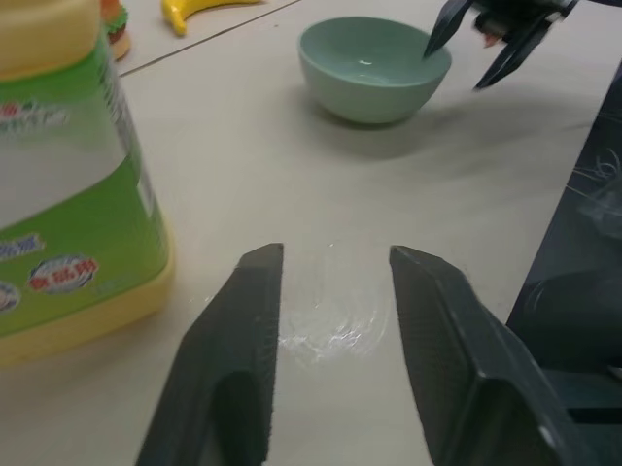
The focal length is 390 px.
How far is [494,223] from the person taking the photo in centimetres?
26.9

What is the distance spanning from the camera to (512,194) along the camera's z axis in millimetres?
290

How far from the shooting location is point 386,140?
0.33 meters

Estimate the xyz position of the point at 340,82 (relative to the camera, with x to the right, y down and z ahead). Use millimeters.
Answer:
(23, -114, 284)

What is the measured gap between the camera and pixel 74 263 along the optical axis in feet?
0.47

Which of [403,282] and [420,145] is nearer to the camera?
[403,282]

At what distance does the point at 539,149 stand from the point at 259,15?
1.174 feet

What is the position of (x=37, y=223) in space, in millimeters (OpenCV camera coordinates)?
(-90, -4, 125)

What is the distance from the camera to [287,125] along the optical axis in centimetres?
33.5

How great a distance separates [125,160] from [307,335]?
0.435 ft

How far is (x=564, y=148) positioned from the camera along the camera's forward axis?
0.33m

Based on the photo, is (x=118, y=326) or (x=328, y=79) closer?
(x=118, y=326)

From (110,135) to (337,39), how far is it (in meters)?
0.29

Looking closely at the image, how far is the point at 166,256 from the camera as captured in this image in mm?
181

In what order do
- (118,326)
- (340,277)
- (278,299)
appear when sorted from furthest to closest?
(340,277) → (118,326) → (278,299)

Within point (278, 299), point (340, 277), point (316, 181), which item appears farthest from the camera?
point (316, 181)

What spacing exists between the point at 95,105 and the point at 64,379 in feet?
0.50

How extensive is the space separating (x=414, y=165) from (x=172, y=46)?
0.965 feet

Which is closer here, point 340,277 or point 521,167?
point 340,277

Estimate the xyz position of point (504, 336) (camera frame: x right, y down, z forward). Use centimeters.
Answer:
(3.3, 1.7, 6.3)

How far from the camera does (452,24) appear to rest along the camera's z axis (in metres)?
0.30

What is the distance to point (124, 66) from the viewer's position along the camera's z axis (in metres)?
0.37
